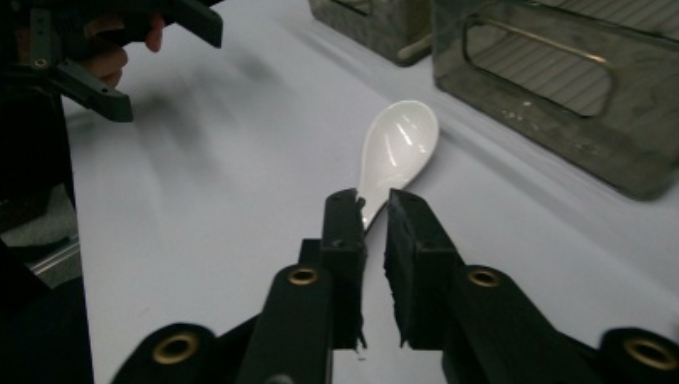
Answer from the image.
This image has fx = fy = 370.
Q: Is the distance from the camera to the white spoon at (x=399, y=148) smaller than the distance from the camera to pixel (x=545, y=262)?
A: no
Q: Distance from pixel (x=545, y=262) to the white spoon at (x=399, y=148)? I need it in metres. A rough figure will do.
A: Around 0.09 metres.
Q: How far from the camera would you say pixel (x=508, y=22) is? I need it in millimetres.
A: Close to 177 millimetres.
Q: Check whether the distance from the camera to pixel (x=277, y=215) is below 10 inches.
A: yes
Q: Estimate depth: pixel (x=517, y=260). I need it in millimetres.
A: Close to 169 millimetres.
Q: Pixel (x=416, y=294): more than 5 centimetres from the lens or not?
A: yes
